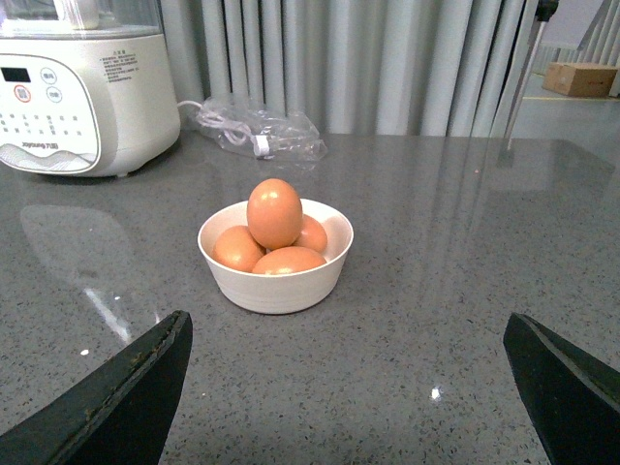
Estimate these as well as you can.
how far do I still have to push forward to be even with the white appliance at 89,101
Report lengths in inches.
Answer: 14.2 inches
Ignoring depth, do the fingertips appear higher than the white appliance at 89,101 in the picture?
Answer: no
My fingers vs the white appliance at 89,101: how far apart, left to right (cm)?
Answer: 25.1 centimeters left
